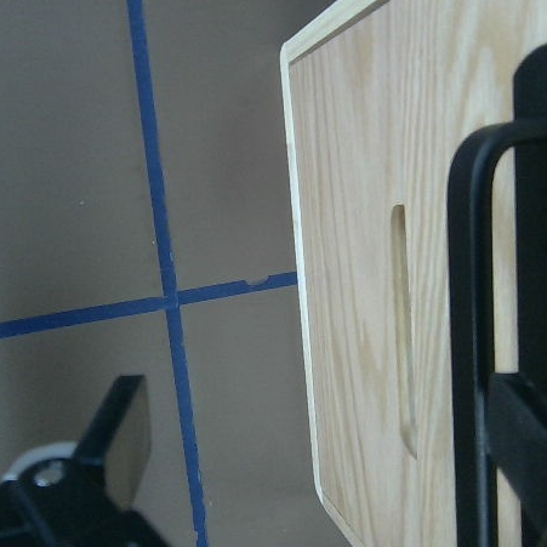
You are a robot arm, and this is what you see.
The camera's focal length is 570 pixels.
the handle at x=471, y=329 offset left or right of the fingertips: 1.7 inches right.
the handle at x=471, y=329 z distance from camera: 6.2 inches.
Vertical direction from the gripper's centerline to the handle at x=471, y=329 in wrist view: Up.
